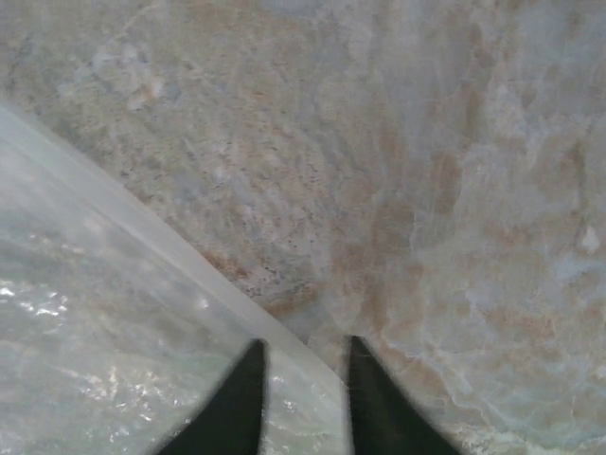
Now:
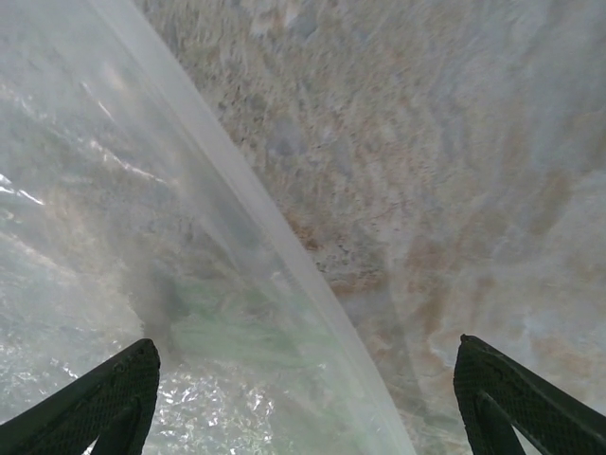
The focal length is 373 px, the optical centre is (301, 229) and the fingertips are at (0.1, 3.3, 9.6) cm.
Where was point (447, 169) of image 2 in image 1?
[337, 177]
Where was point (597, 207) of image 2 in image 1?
[490, 175]
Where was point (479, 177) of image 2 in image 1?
[370, 177]
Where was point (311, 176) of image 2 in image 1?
[220, 213]
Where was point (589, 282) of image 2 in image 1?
[513, 244]
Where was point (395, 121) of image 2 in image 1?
[275, 149]
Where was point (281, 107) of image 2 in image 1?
[174, 162]
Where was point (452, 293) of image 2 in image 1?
[387, 286]
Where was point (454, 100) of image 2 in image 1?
[320, 117]
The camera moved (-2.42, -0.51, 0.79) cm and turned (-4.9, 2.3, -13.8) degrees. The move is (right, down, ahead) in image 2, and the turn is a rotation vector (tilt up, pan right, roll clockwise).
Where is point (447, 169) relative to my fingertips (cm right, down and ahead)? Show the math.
In image 1: (337, 177)
Lens distortion: small
Corrected for the turn = (337, 177) rotated by (4.9, -2.3, 13.8) degrees = (338, 153)
Shift in x = 338 - 447 = -109 px
Pixels from centre = 338 - 301 = 37 px
Depth = (focal length · move right - pixels from centre · move ahead) / shift = (373 · (-2.42) - 37 · 0.79) / (-109) = (-902.66 - 29.23) / (-109) = -931.89 / (-109) = 8.5 cm
Right of the camera = (x - centre x) · depth / focal length = (447 - 301) · 8.5 / 373 = 3.3 cm
Down from the camera = (y - centre y) · depth / focal length = (169 - 229) · 8.5 / 373 = -1.4 cm
From the fingertips = (right, down, depth) - fingertips = (3.3, -1.4, 8.5) - (0.1, 3.3, 9.6) = (3.2, -4.7, -1.1) cm
Between the fingers? no
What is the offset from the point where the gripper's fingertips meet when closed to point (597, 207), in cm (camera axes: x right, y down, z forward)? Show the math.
In image 1: (490, 175)
Lens distortion: small
Corrected for the turn = (490, 175) rotated by (4.9, -2.3, 13.8) degrees = (485, 188)
Shift in x = 485 - 597 = -112 px
Pixels from centre = 485 - 301 = 184 px
Depth = (focal length · move right - pixels from centre · move ahead) / shift = (373 · (-2.42) - 184 · 0.79) / (-112) = (-902.66 - 145.36) / (-112) = -1048.02 / (-112) = 9.4 cm
Right of the camera = (x - centre x) · depth / focal length = (597 - 301) · 9.4 / 373 = 7.5 cm
Down from the camera = (y - centre y) · depth / focal length = (207 - 229) · 9.4 / 373 = -0.6 cm
From the fingertips = (right, down, depth) - fingertips = (7.5, -0.6, 9.4) - (0.1, 3.3, 9.6) = (7.4, -3.9, -0.2) cm
Between the fingers? no
